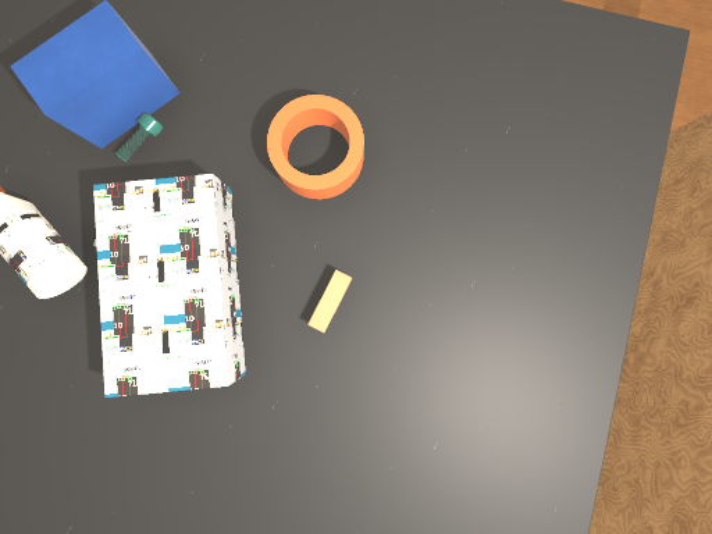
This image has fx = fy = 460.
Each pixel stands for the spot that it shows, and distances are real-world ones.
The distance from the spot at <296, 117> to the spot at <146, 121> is 17.7 cm.
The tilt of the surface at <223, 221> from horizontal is 90 deg.
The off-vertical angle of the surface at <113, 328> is 90 deg.
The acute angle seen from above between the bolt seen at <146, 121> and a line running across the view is 50 deg.
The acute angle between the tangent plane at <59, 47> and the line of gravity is 90 deg.
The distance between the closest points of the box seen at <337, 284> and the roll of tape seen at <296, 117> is 8.8 cm.
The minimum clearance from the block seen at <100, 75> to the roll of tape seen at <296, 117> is 13.3 cm.
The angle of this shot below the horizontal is 86 deg.
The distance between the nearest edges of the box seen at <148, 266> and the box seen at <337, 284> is 7.9 cm.
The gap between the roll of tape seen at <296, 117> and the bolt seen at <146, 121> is 13.5 cm.
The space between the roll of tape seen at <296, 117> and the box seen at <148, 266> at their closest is 5.9 cm.
